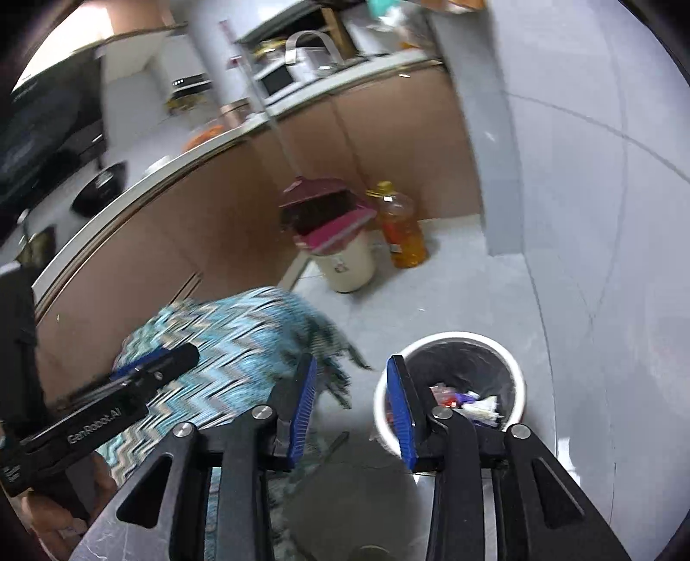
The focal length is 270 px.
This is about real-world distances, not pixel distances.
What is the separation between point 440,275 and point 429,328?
0.252 meters

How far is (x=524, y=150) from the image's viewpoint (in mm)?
543

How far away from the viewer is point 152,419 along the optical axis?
285 millimetres

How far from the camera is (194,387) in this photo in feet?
0.991

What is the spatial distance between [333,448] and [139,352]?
0.545 metres

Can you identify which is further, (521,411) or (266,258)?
(266,258)

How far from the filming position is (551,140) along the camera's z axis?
1.097ft

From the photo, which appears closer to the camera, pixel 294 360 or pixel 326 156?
pixel 294 360

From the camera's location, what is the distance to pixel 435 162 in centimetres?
91.8

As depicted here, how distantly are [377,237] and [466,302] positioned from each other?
60.8 centimetres

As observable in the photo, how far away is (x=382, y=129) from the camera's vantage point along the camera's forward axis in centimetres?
87.6

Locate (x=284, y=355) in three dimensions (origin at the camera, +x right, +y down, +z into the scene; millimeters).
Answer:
(-87, 80, 336)

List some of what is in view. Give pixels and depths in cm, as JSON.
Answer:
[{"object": "maroon dustpan", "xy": [324, 211], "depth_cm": 94.1}, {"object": "cream bucket", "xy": [346, 263], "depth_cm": 99.5}, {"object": "oil bottle", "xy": [401, 233], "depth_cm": 97.7}]

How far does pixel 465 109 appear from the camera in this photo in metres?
0.592

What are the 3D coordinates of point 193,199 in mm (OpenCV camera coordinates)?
(-574, -346, 803)

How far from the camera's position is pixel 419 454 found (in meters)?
0.062

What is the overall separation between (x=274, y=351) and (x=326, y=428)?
47.5 cm

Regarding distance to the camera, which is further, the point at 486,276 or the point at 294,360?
the point at 486,276
